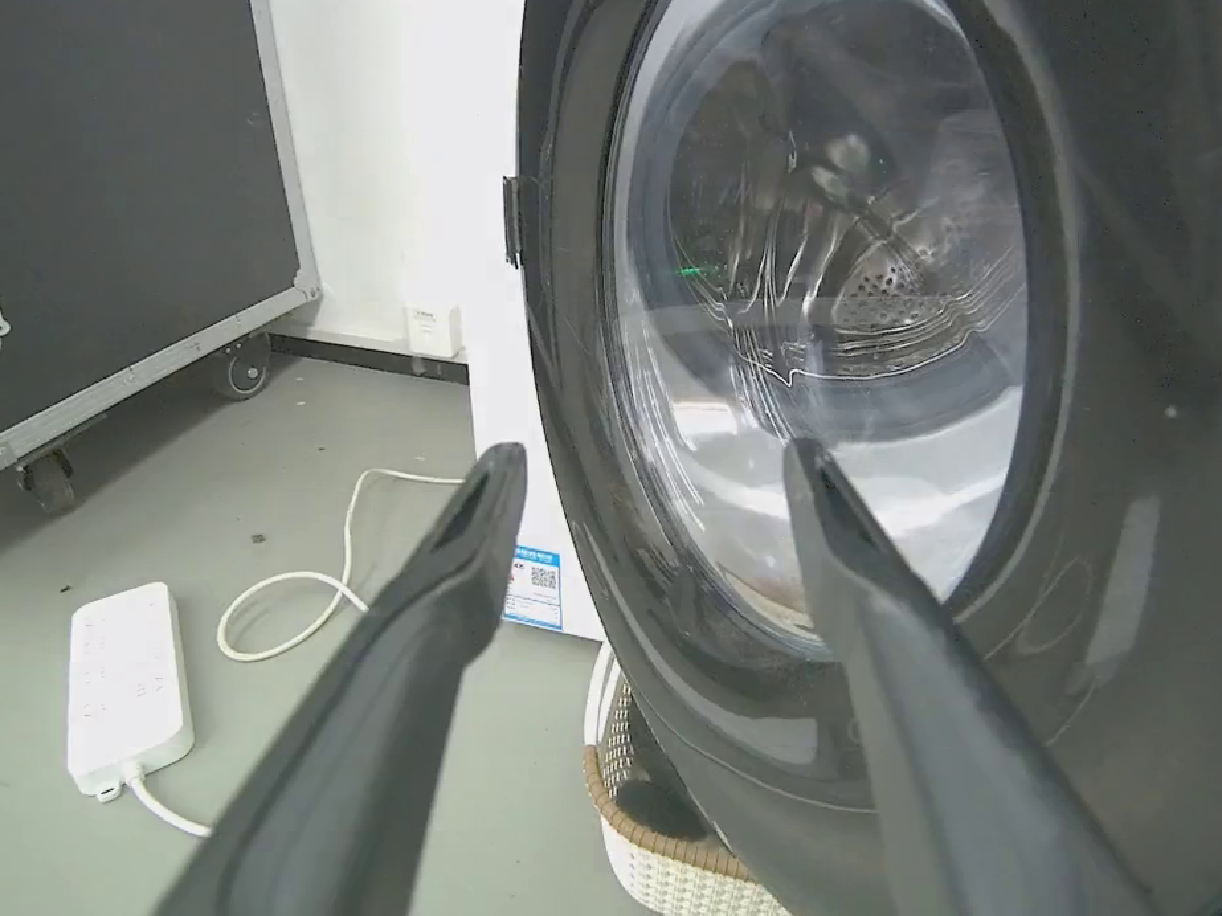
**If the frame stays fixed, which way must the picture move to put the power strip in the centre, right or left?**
Right

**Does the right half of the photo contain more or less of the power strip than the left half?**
Less

